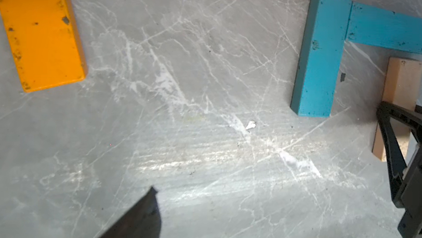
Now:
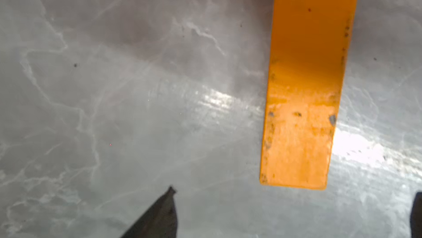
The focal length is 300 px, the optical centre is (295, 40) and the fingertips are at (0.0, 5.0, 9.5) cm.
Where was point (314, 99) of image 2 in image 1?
[43, 8]
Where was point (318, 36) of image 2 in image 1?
out of view
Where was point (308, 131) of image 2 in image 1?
[49, 35]
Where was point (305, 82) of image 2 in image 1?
out of view
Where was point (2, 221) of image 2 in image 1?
out of view
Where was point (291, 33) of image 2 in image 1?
out of view
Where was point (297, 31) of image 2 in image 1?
out of view
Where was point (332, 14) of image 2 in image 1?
out of view
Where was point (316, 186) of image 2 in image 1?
[77, 77]
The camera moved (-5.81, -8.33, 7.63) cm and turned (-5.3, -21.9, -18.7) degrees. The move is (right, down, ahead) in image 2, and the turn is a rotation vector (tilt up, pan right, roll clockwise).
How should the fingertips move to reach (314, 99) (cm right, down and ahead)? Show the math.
Match in image 1: (43, 8)
Lens distortion: small
With the camera's turn undone = (43, 8) rotated by (5.3, 21.9, 18.7) degrees = (214, -61)
Disparity in y = -61 - 99 = -160 px
Pixels from centre = -61 - 40 = -101 px
Depth = (focal length × move down - pixels from centre × move ahead) / disparity = (300 × (-8.33) - (-101) × 7.63) / (-160) = (-2499 - (-770.63)) / (-160) = -1728.37 / (-160) = 10.8 cm
Right of the camera = (x - centre x) × depth / focal length = (314 - 295) × 10.8 / 300 = 0.7 cm
Down from the camera = (y - centre y) × depth / focal length = (99 - 40) × 10.8 / 300 = 2.1 cm
From the fingertips = (right, down, depth) - fingertips = (0.7, 2.1, 10.8) - (0.0, 5.0, 9.5) = (0.7, -2.9, 1.3) cm
Between the fingers? no
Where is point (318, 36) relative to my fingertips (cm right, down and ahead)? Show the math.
Match in image 1: out of view, so can't triangulate
Estimated depth ≈ 10.6 cm
Right of the camera = (x - centre x) × depth / focal length = (318 - 295) × 10.6 / 300 = 0.8 cm
Down from the camera = (y - centre y) × depth / focal length = (36 - 40) × 10.6 / 300 = -0.1 cm
From the fingertips = (right, down, depth) - fingertips = (0.8, -0.1, 10.6) - (0.0, 5.0, 9.5) = (0.8, -5.1, 1.1) cm
Between the fingers? no
